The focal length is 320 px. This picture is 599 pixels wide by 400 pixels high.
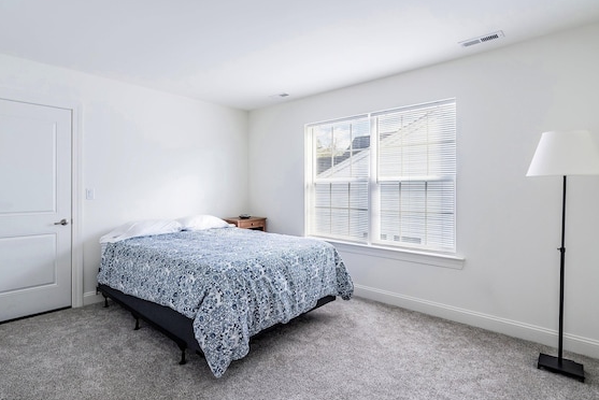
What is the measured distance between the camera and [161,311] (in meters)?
2.45

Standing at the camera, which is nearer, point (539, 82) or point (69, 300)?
point (539, 82)

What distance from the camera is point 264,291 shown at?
7.74ft

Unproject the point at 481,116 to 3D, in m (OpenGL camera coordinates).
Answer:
(1.62, 0.74, -2.98)

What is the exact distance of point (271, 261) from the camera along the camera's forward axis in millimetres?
2519

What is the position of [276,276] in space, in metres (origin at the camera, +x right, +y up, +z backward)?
(-0.18, -0.59, -2.49)

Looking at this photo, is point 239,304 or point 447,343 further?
point 447,343

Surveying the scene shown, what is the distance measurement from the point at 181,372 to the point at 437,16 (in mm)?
3062

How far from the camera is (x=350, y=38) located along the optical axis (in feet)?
8.66

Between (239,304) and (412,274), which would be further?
(412,274)

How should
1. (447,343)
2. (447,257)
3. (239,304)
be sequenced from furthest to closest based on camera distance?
(447,257) → (447,343) → (239,304)

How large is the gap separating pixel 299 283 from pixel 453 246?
1.59 meters

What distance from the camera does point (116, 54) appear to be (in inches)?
112

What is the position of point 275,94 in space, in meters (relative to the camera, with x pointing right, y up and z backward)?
(-0.31, 1.35, -4.11)

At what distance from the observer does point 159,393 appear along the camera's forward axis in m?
1.95

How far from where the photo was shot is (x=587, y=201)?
8.31ft

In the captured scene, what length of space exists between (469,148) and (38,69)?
418cm

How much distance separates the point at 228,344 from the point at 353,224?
2305 millimetres

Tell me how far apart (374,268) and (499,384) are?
65.1 inches

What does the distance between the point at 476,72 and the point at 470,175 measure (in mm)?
925

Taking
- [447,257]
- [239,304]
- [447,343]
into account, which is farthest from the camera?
[447,257]

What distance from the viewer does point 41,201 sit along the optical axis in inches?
121

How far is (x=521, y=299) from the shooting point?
9.26 feet
